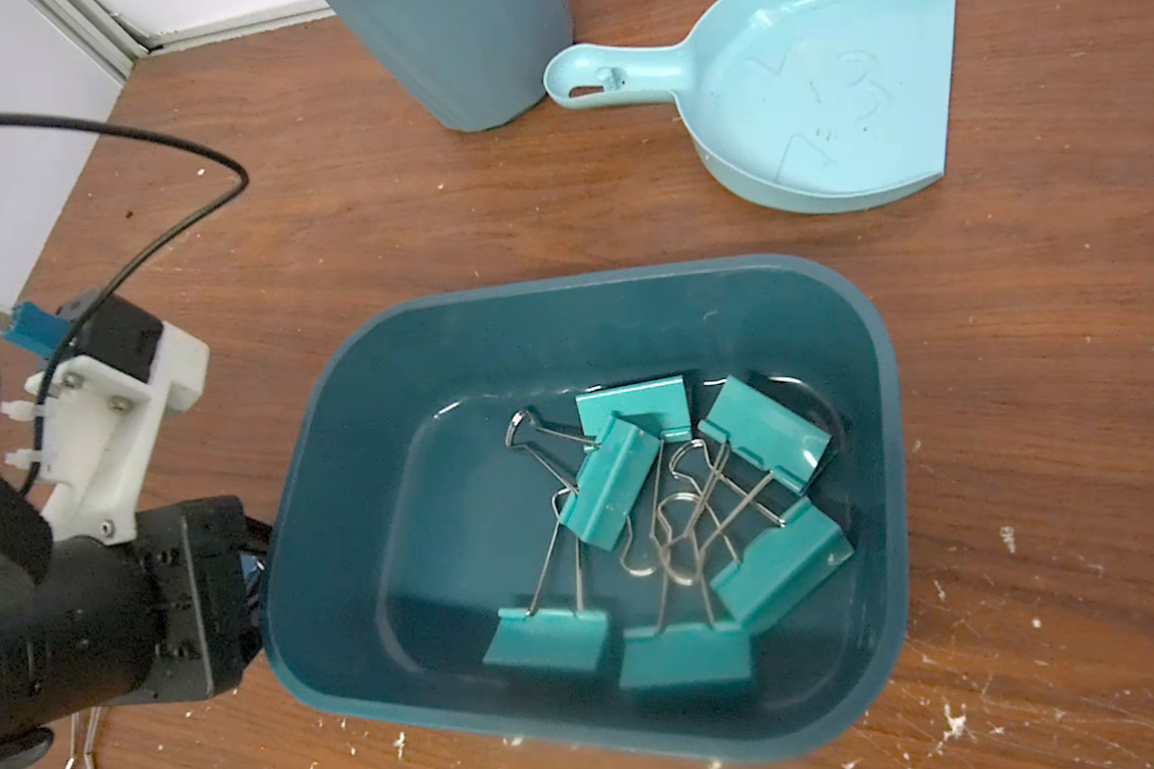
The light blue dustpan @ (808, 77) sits 356 millimetres from the camera.
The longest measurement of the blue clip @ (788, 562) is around 52 millimetres.
